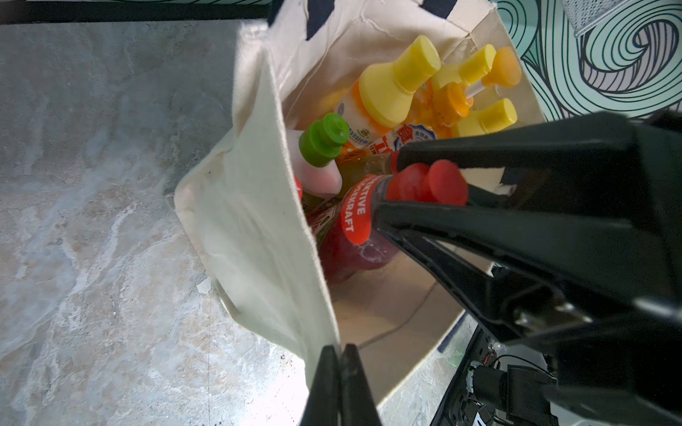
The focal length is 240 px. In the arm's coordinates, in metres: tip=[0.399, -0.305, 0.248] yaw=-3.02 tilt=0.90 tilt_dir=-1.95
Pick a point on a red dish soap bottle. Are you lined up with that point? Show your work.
Red dish soap bottle: pixel (355, 254)
Spot straight below the gripper: (314, 344)
Offset right in the image ≈ 0.044 m
Offset up in the image ≈ 0.045 m
Image right, in the arm's axes = (cos(yaw), sin(yaw)) = (cos(-3.02), sin(-3.02)) = (-0.993, -0.121)
Image up, in the arm's axes = (-sin(yaw), cos(yaw)) = (0.121, -0.993)
Move = offset right × image right + offset up × image up = 0.044 × (-0.993, -0.121) + 0.045 × (0.121, -0.993) = (-0.038, -0.050) m
New position = tip + move = (0.399, -0.305) + (-0.038, -0.050) = (0.361, -0.355) m
Length of the move = √((-0.038)² + (-0.050)²) = 0.063 m
Lined up (within 0.02 m)? 0.063 ≥ 0.02, so no
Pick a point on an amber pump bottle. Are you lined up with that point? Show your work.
Amber pump bottle: pixel (453, 99)
Spot straight below the gripper: (314, 344)
Offset right in the image ≈ 0.147 m
Offset up in the image ≈ 0.194 m
Image right, in the arm's axes = (cos(yaw), sin(yaw)) = (cos(-3.02), sin(-3.02)) = (-0.993, -0.121)
Image up, in the arm's axes = (-sin(yaw), cos(yaw)) = (0.121, -0.993)
Move = offset right × image right + offset up × image up = 0.147 × (-0.993, -0.121) + 0.194 × (0.121, -0.993) = (-0.122, -0.210) m
New position = tip + move = (0.399, -0.305) + (-0.122, -0.210) = (0.277, -0.515) m
Length of the move = √((-0.122)² + (-0.210)²) = 0.243 m
Lined up (within 0.02 m)? 0.243 ≥ 0.02, so no
